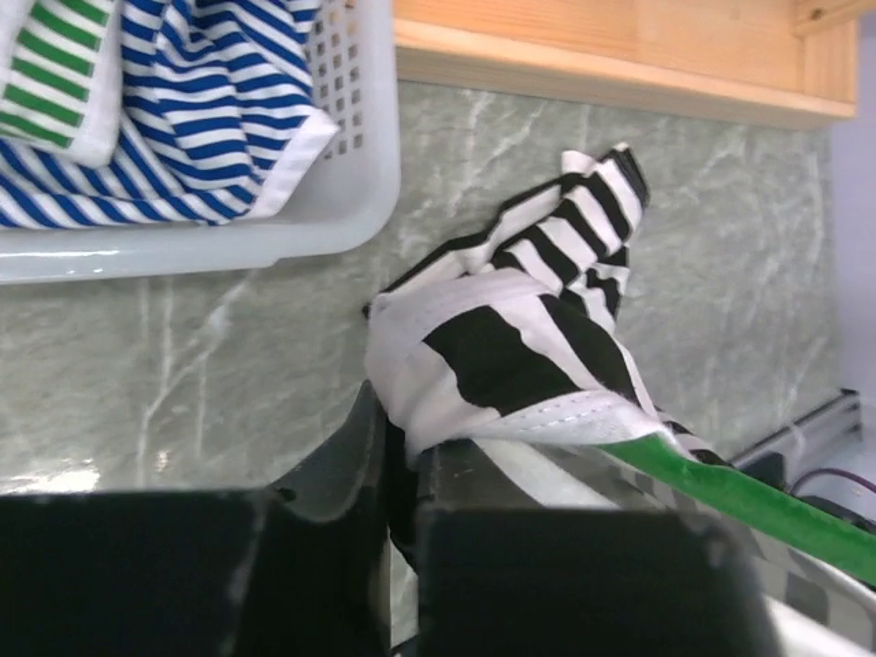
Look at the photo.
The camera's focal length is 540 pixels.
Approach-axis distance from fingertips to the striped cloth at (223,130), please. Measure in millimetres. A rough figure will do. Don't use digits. One hundred twelve millimetres
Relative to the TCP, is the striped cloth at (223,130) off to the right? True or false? False
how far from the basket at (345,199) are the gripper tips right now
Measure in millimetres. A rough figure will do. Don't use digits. One hundred forty-two millimetres
